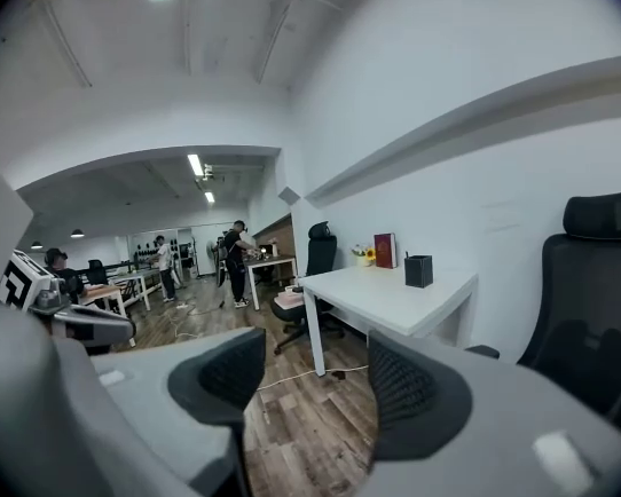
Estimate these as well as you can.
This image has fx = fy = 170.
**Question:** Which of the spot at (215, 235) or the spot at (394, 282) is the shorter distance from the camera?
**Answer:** spot at (394, 282)

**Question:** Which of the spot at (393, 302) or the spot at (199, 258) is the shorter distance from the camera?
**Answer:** spot at (393, 302)

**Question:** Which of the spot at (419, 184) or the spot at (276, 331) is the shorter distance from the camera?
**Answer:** spot at (419, 184)

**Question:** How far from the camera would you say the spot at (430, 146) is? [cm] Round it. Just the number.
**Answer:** 74

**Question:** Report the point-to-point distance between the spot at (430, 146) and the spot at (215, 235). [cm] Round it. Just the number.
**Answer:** 668

